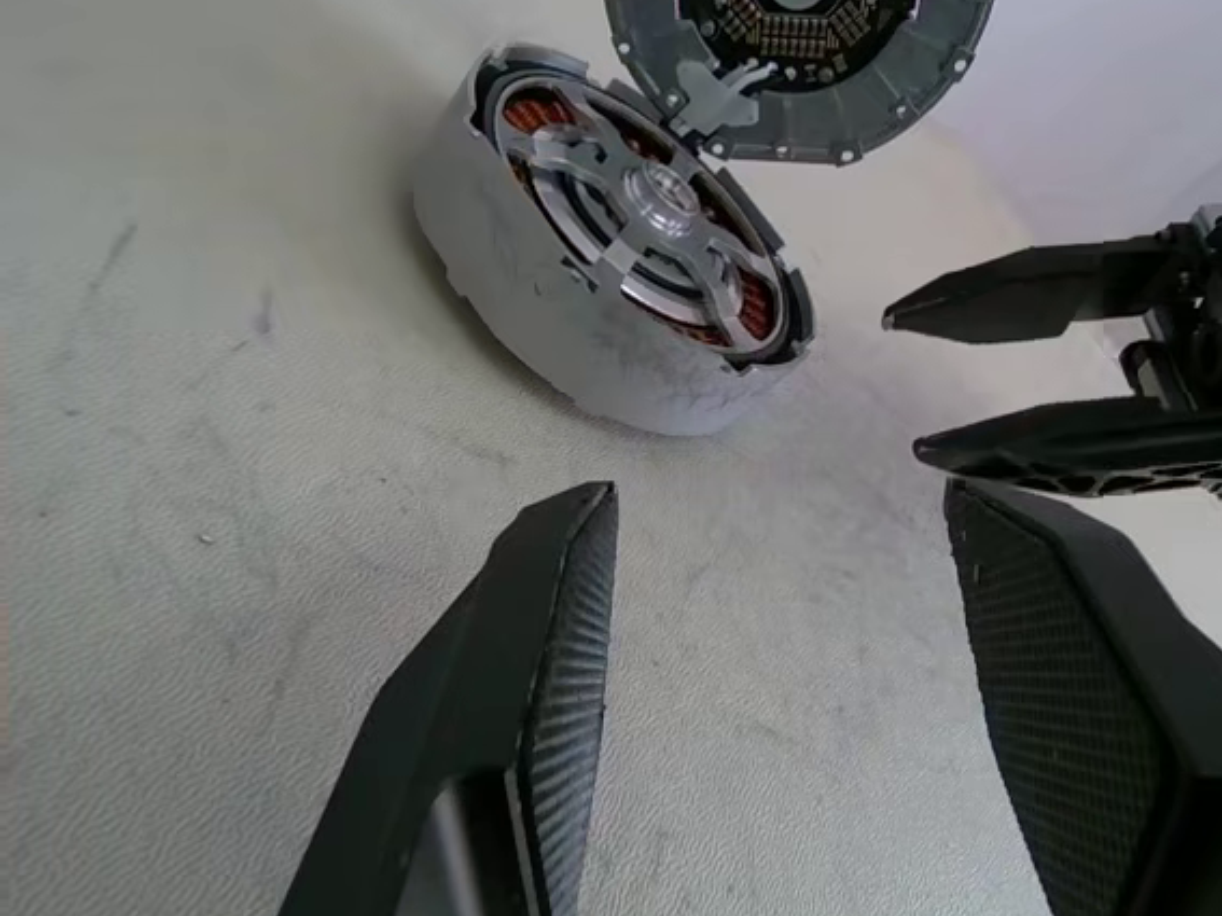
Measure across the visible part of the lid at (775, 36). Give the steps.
Real span ≈ 7.9 cm
Edge pixels: (613, 36), (979, 36)
Span in the image = 979 - 613 = 366 px
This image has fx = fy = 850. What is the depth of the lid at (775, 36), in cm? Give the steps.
Distance from the camera = focal length · real span / span in the image = 850 · 7.9 / 366 = 18.3 cm
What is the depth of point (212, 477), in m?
0.117
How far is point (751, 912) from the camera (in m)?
0.130
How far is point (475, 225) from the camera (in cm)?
16.0
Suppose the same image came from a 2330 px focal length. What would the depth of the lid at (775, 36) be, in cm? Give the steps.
Distance from the camera = focal length · real span / span in the image = 2330 · 7.9 / 366 = 50.3 cm
